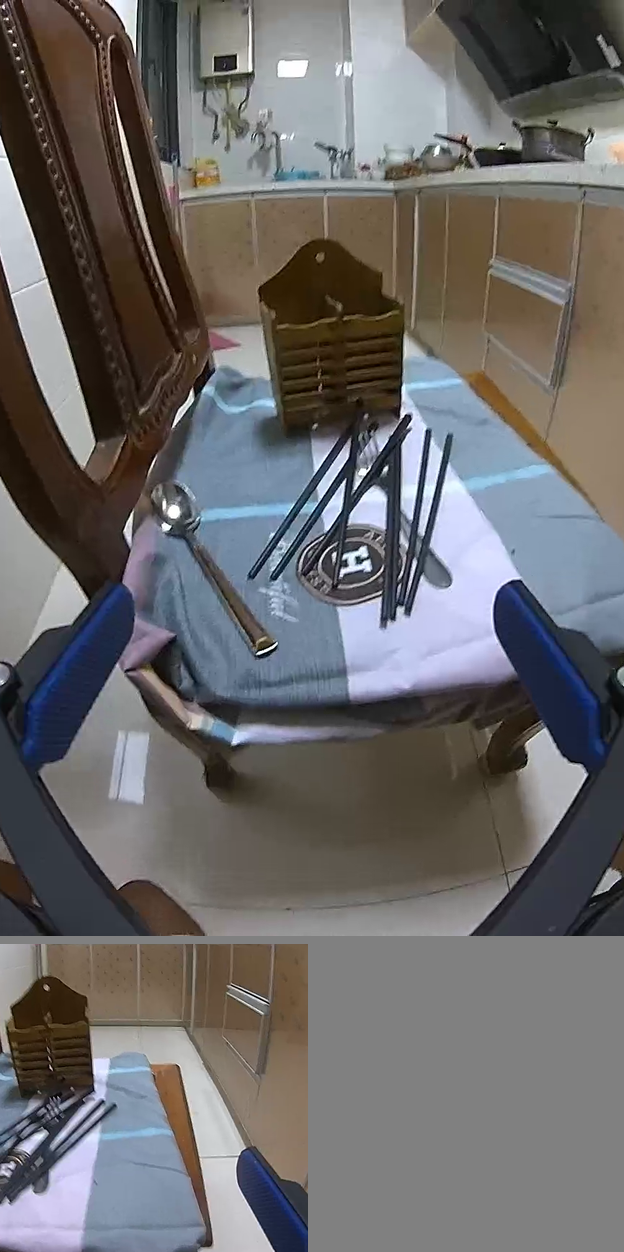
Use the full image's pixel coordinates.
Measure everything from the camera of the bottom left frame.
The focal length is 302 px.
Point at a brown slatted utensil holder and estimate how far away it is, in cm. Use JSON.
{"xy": [50, 1052], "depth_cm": 50.0}
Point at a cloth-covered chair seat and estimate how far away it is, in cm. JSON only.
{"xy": [142, 1187], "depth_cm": 29.7}
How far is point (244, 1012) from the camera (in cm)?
98.6
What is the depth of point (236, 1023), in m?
1.096
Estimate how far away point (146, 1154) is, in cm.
34.7
